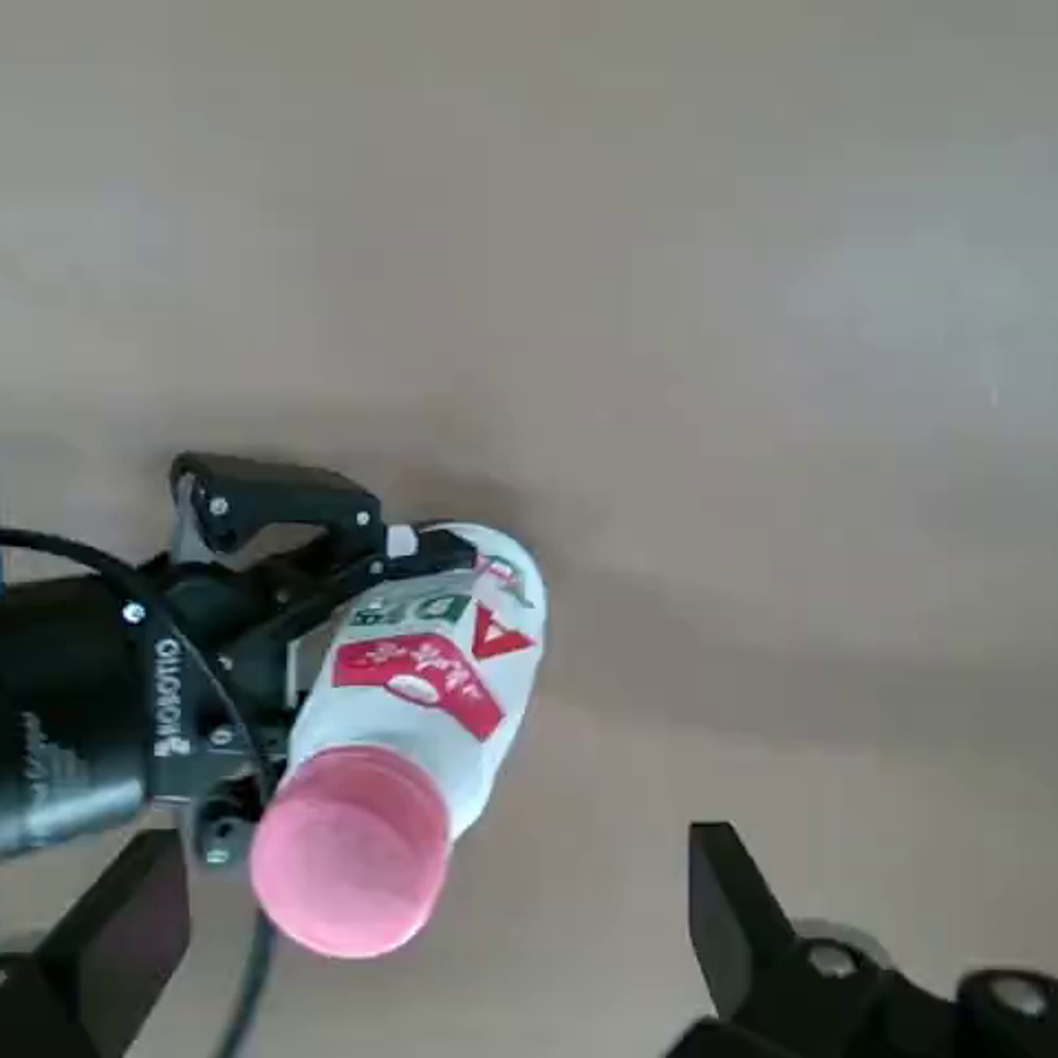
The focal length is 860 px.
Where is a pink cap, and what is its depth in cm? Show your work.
Location: (349, 858)
Edge pixels: (306, 946), (401, 756)
Span in the image = sqrt((401 - 306)**2 + (946 - 756)**2) = 212 px
True span ~ 4.3 cm
Depth = focal length * true span / span in the image = 860 * 4.3 / 212 = 17.4 cm
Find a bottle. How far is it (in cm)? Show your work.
Location: (408, 721)
Edge pixels: (309, 698), (492, 779)
Span in the image = sqrt((492 - 309)**2 + (779 - 698)**2) = 200 px
True span ~ 5.0 cm
Depth = focal length * true span / span in the image = 860 * 5.0 / 200 = 21.5 cm
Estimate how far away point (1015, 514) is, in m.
0.337
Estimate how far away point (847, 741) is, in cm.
36.1
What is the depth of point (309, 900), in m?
0.176
